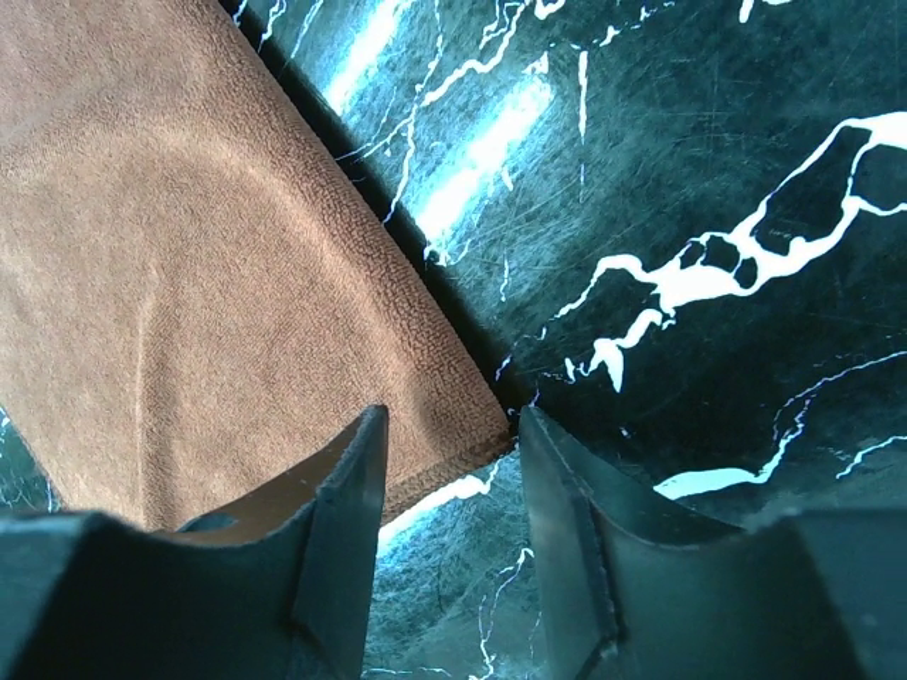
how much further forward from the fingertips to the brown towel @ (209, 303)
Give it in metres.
0.061

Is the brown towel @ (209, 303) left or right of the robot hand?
left

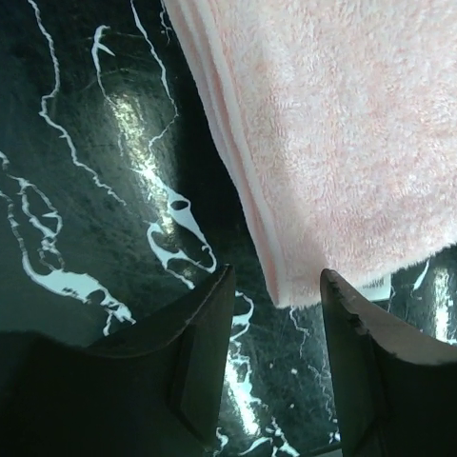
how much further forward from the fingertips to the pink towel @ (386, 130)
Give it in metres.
0.044

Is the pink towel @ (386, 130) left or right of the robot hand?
right

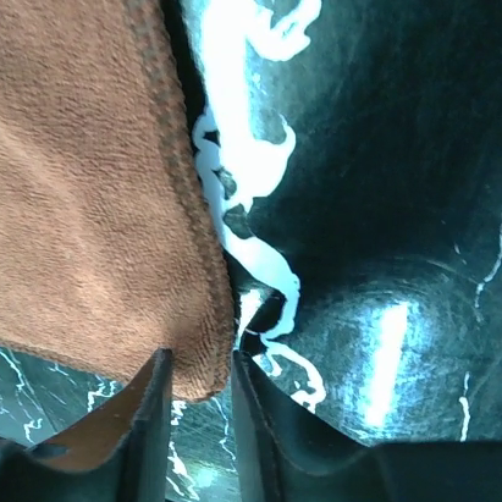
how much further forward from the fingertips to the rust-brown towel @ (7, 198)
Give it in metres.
0.033

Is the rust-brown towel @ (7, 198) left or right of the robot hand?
left

